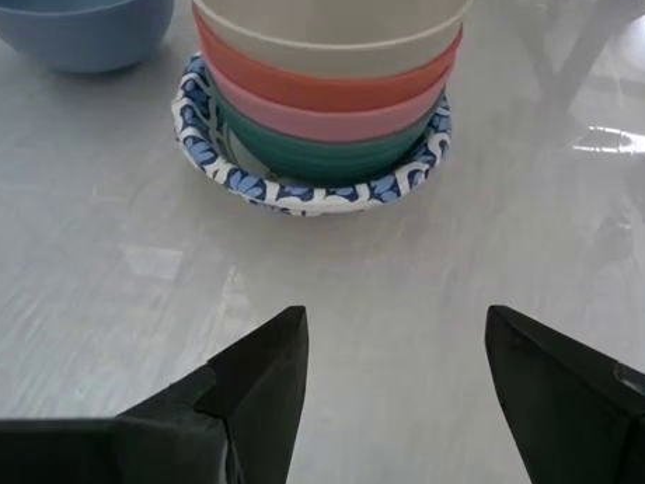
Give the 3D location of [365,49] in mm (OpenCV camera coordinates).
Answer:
(19, -86, 202)

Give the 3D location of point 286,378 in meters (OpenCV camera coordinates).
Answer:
(-0.007, 0.026, 0.087)

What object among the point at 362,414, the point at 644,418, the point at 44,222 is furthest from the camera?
the point at 44,222

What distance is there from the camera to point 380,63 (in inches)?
8.29

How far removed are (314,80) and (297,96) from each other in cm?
1.3

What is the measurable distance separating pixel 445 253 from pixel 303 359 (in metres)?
0.220

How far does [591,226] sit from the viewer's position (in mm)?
318

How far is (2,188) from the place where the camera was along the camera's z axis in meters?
0.315

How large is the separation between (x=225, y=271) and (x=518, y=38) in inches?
15.17

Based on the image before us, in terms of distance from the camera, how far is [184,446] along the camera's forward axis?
50mm

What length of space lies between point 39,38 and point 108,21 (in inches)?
2.01

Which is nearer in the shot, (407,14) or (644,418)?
(644,418)

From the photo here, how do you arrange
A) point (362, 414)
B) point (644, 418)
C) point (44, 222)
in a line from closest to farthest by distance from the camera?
point (644, 418) < point (362, 414) < point (44, 222)

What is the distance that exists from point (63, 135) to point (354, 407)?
28.5cm

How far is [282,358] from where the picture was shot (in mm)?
83

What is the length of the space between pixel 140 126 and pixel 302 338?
0.310 m

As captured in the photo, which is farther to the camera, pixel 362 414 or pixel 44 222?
pixel 44 222

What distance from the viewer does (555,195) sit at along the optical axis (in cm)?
33.4

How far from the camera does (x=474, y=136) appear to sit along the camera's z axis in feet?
1.205

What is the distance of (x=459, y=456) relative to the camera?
227mm

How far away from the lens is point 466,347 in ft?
0.861

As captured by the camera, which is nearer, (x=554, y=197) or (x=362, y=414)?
(x=362, y=414)

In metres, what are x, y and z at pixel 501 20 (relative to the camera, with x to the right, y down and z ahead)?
(0.191, -0.236, 0.471)
